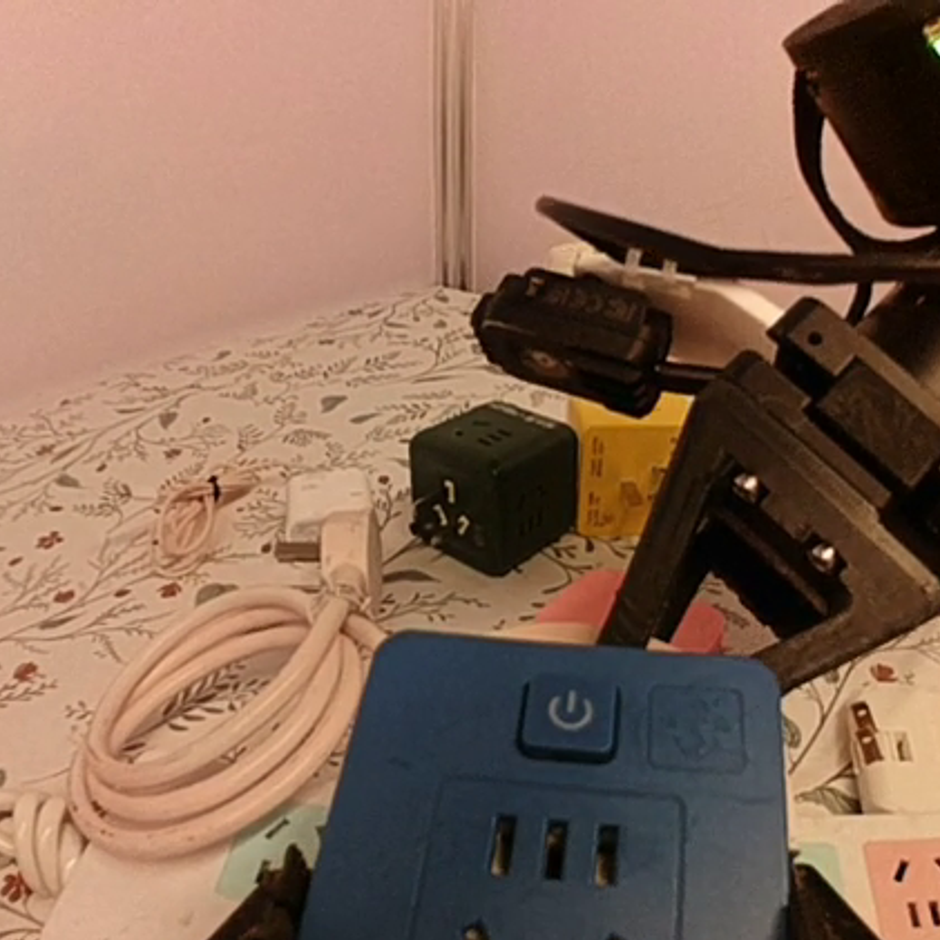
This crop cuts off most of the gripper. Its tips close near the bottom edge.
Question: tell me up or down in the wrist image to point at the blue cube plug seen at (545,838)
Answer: Direction: up.

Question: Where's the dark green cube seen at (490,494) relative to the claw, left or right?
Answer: The dark green cube seen at (490,494)? left.

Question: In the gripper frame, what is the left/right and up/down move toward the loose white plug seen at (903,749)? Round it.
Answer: The in-plane displacement from the gripper axis to the loose white plug seen at (903,749) amounts to 12 cm right and 8 cm down.

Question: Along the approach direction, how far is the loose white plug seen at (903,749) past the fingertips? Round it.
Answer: The loose white plug seen at (903,749) is 11 cm ahead.

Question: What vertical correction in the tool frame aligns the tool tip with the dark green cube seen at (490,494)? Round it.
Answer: In the gripper's own frame, the vertical correction needed to align with the dark green cube seen at (490,494) is 4 cm down.

